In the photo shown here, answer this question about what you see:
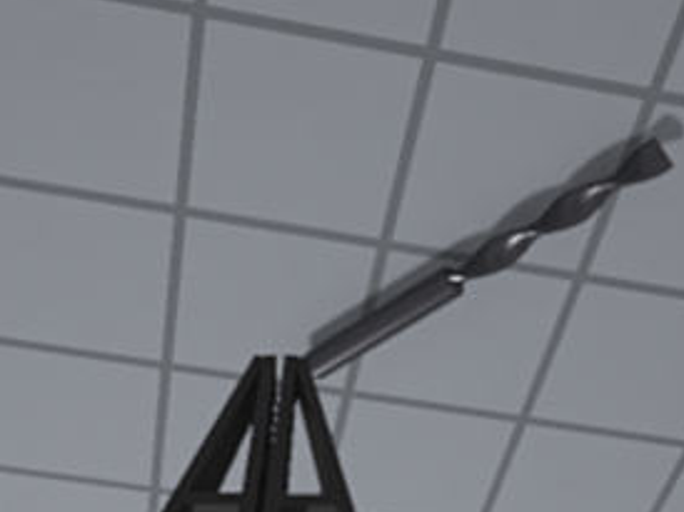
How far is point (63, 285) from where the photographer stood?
0.209 meters

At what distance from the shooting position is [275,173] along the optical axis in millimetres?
190

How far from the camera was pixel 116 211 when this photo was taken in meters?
0.197

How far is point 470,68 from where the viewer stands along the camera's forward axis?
175mm

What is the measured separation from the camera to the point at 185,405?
230mm
